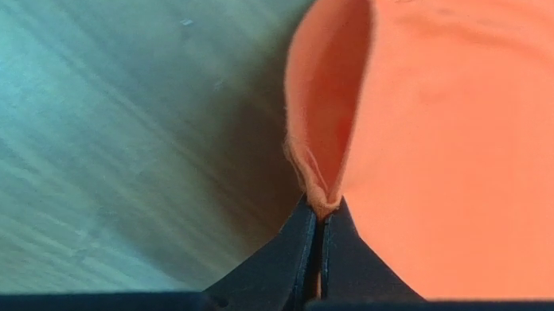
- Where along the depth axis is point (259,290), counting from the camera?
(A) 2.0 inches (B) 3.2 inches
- B
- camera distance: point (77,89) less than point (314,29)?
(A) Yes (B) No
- A
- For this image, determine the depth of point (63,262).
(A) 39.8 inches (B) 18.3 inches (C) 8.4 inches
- C
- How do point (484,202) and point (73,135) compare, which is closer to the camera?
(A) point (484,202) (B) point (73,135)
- B
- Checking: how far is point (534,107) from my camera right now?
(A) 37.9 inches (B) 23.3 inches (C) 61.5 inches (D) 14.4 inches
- D
